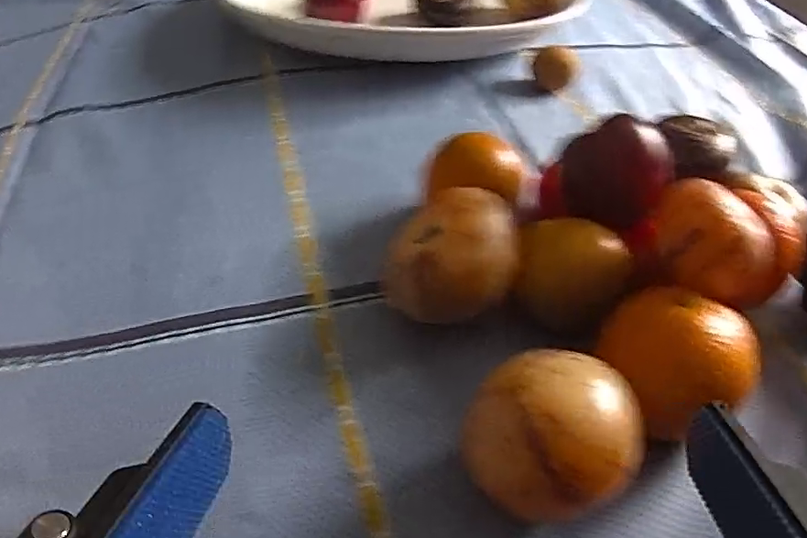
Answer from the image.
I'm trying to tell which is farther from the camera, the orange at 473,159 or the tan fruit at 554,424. The orange.
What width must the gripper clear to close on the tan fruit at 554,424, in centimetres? Approx. 4.4 cm.
